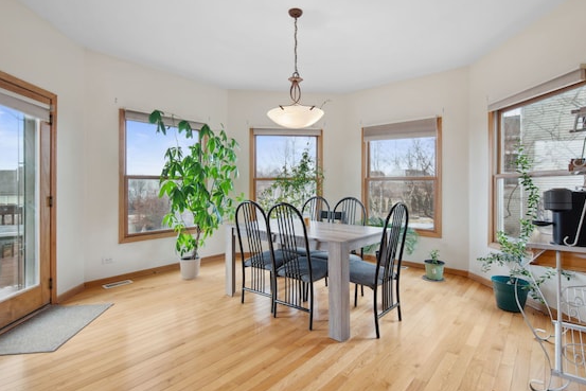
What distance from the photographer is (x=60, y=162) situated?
10.8 feet

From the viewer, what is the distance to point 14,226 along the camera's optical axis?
2.78 metres

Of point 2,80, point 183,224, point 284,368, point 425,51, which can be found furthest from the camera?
point 183,224

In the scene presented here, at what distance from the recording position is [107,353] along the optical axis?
2238mm

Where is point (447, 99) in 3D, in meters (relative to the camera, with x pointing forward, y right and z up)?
(4.09, 2.07, 1.28)

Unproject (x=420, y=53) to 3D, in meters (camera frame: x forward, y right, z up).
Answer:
(3.56, 1.47, 1.64)

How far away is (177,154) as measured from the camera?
406 centimetres

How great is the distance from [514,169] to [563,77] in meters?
1.02

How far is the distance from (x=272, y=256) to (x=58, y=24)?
9.92 ft

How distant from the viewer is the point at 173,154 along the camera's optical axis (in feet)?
13.1

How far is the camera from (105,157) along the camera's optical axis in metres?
3.83

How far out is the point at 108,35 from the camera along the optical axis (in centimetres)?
327

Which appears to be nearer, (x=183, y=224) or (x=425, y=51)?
(x=425, y=51)

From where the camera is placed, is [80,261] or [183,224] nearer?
[80,261]

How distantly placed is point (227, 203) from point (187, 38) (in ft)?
6.91

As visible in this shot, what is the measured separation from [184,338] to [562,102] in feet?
12.4

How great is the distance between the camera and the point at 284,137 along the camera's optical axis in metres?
5.08

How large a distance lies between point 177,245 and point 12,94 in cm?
216

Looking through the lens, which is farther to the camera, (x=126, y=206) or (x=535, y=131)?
(x=126, y=206)

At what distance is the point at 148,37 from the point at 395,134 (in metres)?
3.31

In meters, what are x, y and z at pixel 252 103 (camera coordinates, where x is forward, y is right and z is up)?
(5.02, -0.63, 1.47)

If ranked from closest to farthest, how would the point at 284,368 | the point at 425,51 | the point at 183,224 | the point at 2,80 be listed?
the point at 284,368, the point at 2,80, the point at 425,51, the point at 183,224

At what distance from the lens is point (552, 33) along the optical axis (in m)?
2.69
